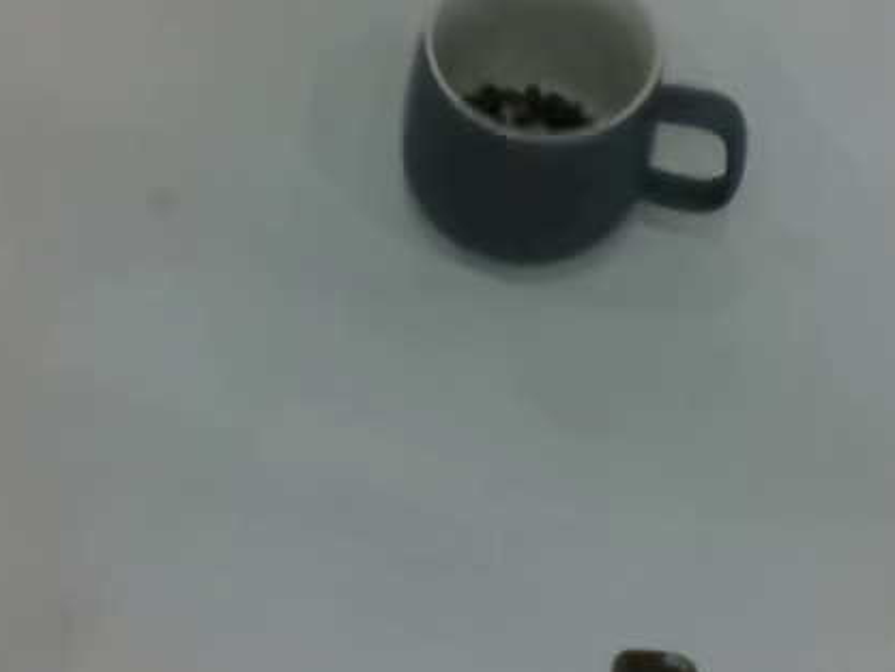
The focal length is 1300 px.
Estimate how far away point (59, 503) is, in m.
0.446
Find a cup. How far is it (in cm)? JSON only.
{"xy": [550, 22], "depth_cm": 47.0}
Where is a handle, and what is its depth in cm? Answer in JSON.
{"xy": [702, 108], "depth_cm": 47.5}
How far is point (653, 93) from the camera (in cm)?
44.1
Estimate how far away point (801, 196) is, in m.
0.513
